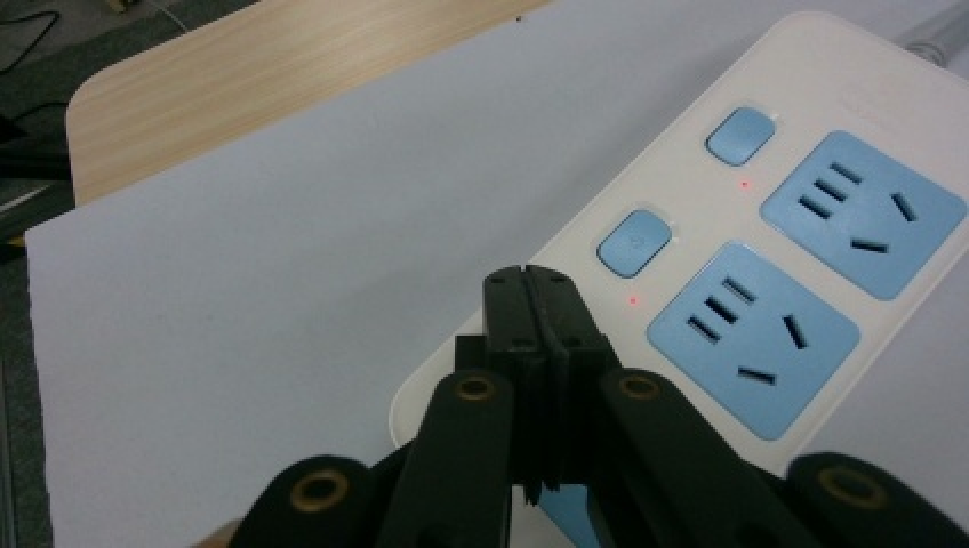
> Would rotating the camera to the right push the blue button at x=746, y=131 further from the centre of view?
No
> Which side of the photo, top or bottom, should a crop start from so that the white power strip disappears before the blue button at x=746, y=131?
Bottom
